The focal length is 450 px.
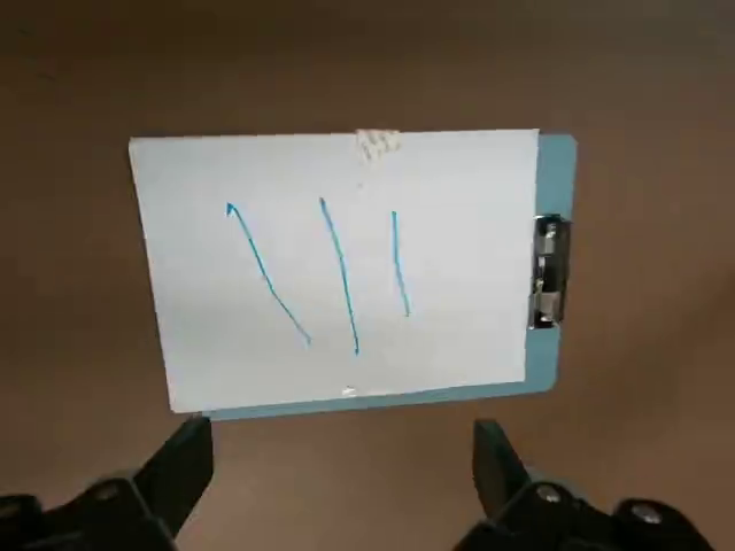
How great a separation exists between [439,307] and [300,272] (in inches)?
4.60

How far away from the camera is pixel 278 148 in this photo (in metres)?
0.321

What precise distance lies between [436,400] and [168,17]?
1.157 ft

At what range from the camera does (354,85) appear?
1.043 ft

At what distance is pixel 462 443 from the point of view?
40.7 centimetres

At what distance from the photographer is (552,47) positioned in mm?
330

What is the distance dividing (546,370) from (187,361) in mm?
306

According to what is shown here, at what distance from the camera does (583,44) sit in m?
0.333

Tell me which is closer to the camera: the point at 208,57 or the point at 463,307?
the point at 208,57

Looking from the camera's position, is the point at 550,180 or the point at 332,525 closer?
the point at 550,180

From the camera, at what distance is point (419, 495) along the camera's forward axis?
0.415 metres

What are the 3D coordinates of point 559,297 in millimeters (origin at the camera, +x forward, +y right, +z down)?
(382, 164, 14)

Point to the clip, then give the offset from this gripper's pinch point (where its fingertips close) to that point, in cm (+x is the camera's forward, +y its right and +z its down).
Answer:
[549,287], offset (22.2, 16.1, -4.6)

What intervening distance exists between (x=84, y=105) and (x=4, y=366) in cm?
20.5

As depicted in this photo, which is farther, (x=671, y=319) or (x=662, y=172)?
(x=671, y=319)

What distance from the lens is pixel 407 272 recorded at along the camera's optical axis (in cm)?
35.8

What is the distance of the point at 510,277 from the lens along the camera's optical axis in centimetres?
37.1

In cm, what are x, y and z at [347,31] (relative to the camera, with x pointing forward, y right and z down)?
(30.8, -1.5, -17.5)
